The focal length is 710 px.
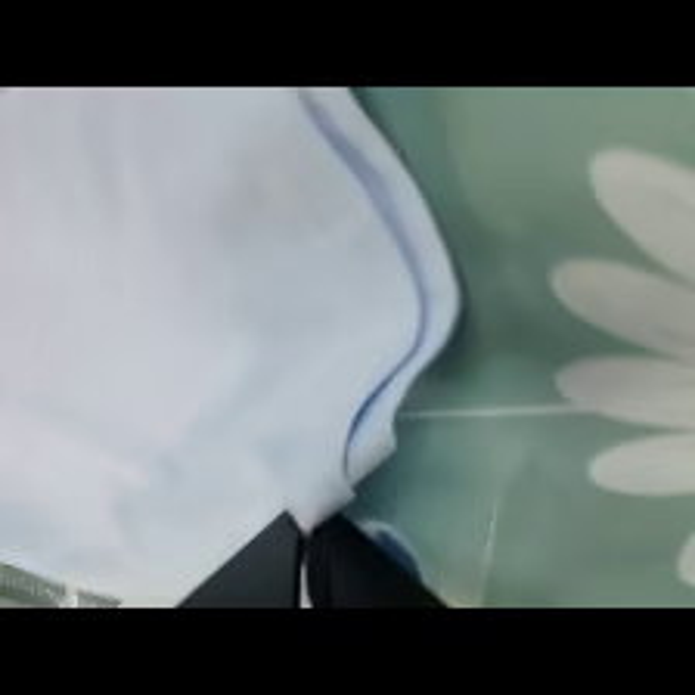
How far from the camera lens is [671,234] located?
0.126 m

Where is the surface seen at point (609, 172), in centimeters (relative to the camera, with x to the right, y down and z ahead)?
(5.4, -3.8, 12.5)

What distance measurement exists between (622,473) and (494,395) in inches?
1.29

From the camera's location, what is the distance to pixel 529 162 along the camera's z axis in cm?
13.2

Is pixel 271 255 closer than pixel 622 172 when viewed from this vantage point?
No

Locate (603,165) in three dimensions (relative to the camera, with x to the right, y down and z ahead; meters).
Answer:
(0.053, -0.039, 0.125)

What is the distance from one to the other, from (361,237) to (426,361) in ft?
0.112

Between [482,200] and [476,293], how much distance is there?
0.021 meters

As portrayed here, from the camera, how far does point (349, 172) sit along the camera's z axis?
15.3 cm

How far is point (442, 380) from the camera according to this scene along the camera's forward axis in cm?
17.4

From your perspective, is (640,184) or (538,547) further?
(538,547)

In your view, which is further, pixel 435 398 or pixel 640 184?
pixel 435 398

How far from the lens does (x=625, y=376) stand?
147mm

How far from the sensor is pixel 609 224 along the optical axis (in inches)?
5.14

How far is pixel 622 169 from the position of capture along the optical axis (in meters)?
0.124

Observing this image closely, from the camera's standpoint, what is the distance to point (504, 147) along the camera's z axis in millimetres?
133

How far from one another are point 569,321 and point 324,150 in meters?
0.063

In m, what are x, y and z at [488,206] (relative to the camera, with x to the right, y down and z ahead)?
(0.037, -0.036, 0.141)

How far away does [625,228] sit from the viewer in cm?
12.9

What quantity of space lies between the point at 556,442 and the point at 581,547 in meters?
0.034

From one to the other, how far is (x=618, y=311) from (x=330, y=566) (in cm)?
8.0
